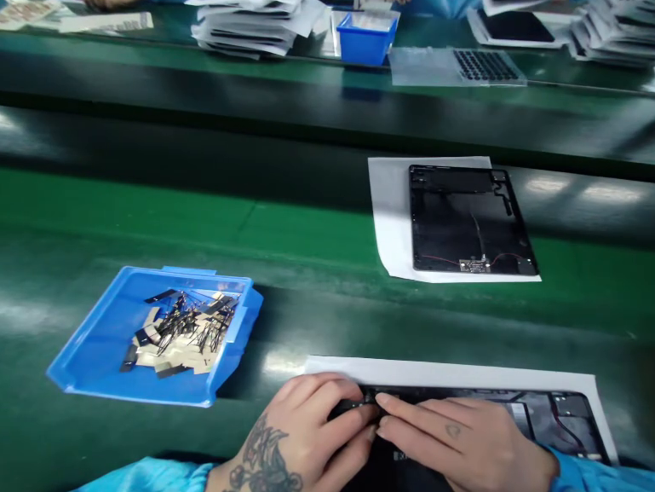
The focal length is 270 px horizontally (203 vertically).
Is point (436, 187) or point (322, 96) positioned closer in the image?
point (436, 187)

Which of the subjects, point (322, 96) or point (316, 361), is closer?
point (316, 361)

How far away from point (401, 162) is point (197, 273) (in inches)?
14.20

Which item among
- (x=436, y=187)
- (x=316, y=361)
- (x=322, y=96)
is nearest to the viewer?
(x=316, y=361)

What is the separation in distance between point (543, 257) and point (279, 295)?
33.7cm

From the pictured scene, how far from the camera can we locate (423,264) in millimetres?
326

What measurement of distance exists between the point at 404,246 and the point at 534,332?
19.2 cm

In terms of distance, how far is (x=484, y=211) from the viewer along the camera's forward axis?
1.214ft

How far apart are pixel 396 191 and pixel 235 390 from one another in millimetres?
376

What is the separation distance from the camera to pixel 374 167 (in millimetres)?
430

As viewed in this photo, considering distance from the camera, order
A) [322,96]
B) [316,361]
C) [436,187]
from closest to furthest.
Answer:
[316,361], [436,187], [322,96]

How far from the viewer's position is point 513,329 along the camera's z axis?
0.877 ft

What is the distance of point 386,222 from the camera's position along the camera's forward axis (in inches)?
14.32

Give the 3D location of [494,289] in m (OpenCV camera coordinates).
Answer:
(0.202, 0.068, 0.299)

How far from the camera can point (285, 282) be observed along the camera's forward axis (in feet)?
1.05

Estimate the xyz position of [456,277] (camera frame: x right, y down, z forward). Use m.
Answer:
(0.157, 0.050, 0.309)

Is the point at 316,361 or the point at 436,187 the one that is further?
the point at 436,187

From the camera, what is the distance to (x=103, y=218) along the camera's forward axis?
407mm

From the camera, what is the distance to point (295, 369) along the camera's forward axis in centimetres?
26.4

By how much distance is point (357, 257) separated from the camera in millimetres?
334

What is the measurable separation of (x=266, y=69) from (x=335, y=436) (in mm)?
864

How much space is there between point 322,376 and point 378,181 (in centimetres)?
34.5

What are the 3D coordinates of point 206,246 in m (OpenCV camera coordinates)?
(-0.151, 0.001, 0.364)
